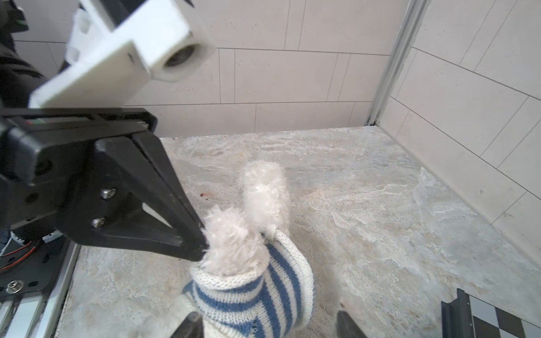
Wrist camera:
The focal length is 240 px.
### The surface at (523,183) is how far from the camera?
Roughly 45.1 cm from the viewpoint.

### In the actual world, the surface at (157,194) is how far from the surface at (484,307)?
Just about 40.5 cm.

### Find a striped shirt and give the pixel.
(266,292)

